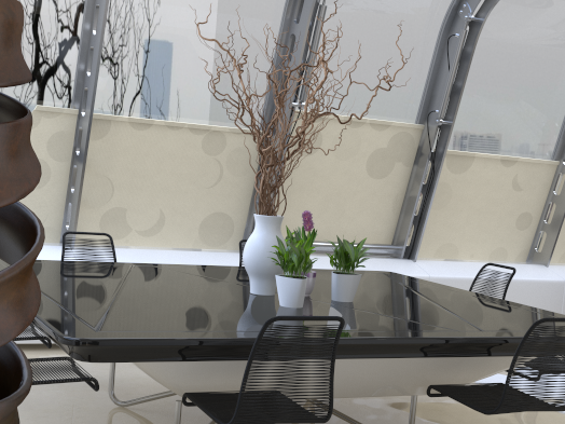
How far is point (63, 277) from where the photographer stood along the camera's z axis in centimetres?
519

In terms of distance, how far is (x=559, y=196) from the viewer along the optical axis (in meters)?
9.10

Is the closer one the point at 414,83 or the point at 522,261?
the point at 414,83

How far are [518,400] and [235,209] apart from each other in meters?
3.79

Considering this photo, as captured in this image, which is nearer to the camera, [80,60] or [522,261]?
[80,60]

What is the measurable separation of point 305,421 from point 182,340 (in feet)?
1.93

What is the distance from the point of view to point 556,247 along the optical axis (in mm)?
9501

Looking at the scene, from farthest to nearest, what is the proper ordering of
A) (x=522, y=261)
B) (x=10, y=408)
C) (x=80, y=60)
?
1. (x=522, y=261)
2. (x=80, y=60)
3. (x=10, y=408)

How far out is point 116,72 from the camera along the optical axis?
711 cm

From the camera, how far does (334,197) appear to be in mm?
8214

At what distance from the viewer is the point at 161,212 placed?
7599 mm

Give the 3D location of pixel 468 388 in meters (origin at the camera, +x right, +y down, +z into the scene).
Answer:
(0.91, 0.87, 4.64)

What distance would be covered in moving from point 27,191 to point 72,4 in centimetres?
471

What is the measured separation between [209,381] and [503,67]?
17.1 ft

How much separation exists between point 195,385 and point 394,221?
4.55m

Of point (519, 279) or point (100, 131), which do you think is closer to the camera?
point (100, 131)

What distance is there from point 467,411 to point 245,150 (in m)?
2.82

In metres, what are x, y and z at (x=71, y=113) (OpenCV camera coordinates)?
(-1.53, -0.71, 7.00)

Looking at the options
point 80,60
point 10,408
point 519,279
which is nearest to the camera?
point 10,408

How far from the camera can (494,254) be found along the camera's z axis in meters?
9.20

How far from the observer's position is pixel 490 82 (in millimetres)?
8512

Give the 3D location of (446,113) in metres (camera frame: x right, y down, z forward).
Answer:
(1.40, -0.83, 8.21)

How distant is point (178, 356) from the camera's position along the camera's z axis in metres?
3.79
